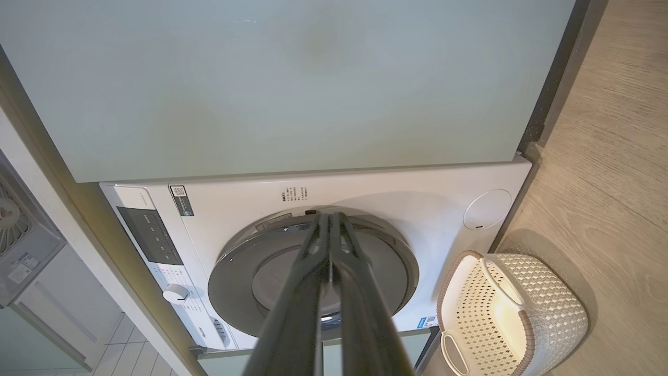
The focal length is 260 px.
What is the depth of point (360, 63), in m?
0.356
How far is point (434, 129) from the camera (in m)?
0.423
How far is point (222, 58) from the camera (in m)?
0.331
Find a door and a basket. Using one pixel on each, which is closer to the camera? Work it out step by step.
Door: at (251, 261), depth: about 51.1 cm
Basket: at (552, 314), depth: about 39.8 cm
Depths: 39.8 < 51.1
Closer: basket
